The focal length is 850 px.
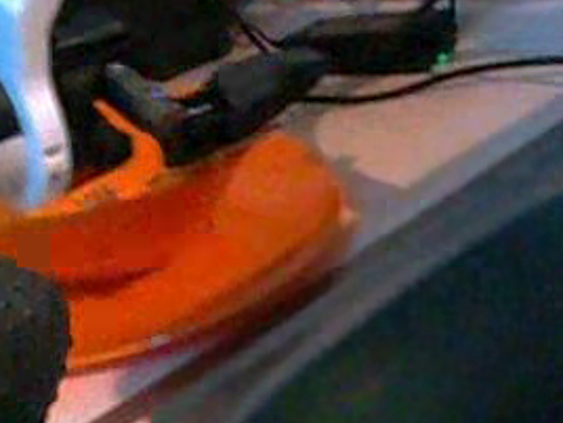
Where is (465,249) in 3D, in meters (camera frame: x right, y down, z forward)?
(0.083, 0.017, 0.382)

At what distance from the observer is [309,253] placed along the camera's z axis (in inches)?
14.91

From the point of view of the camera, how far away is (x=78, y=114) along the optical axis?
10.47 inches

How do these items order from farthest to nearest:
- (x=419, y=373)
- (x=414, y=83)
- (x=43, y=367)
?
(x=414, y=83), (x=419, y=373), (x=43, y=367)

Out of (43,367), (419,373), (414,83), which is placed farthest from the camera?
(414,83)

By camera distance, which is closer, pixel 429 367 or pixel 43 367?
pixel 43 367

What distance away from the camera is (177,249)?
16.11 inches

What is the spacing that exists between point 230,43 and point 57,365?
2.360 feet

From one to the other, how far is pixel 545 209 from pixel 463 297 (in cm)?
6.2

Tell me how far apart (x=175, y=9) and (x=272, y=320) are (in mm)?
472

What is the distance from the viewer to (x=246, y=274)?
38.0 centimetres

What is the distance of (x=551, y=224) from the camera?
1.322 feet

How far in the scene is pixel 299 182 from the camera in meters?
0.449

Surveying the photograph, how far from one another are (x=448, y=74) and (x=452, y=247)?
0.208 meters

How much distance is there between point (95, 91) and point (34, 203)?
0.040 meters

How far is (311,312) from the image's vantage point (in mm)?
355

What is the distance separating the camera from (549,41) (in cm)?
55.3

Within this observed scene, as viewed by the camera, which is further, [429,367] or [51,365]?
[429,367]

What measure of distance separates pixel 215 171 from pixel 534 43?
0.280m

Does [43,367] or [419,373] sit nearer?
[43,367]

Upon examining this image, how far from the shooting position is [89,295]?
0.397m

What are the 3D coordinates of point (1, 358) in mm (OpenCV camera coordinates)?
(-28, 15, 84)

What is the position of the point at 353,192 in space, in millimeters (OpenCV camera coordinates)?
(38, -10, 453)
